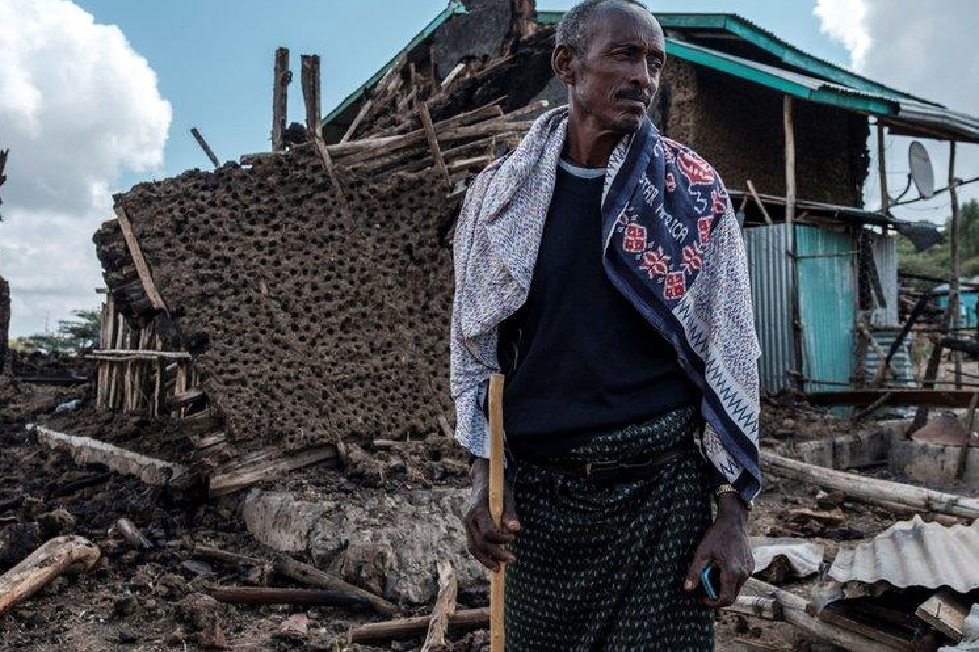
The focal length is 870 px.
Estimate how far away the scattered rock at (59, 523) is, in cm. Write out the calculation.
Edge pixels: (38, 527), (76, 517)
Physical span ≈ 24.4 cm
Span in the image = √((76 - 38)² + (527 - 517)²) = 39 px
Depth = focal length × physical span / span in the image = 870 × 24.4 / 39 = 544.3 cm
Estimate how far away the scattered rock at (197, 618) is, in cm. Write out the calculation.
Edge pixels: (193, 593), (207, 649)
Physical span ≈ 28.2 cm
Span in the image = √((207 - 193)² + (649 - 593)²) = 58 px
Depth = focal length × physical span / span in the image = 870 × 28.2 / 58 = 423.0 cm
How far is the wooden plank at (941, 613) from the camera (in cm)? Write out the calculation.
Edge pixels: (916, 608), (962, 636)
Physical span ≈ 20.1 cm
Span in the image = √((962 - 916)² + (636 - 608)²) = 54 px
Depth = focal length × physical span / span in the image = 870 × 20.1 / 54 = 323.8 cm
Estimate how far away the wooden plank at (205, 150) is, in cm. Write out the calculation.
Edge pixels: (191, 127), (219, 167)
Physical span ≈ 41.6 cm
Span in the image = √((219 - 191)² + (167 - 127)²) = 49 px
Depth = focal length × physical span / span in the image = 870 × 41.6 / 49 = 738.6 cm
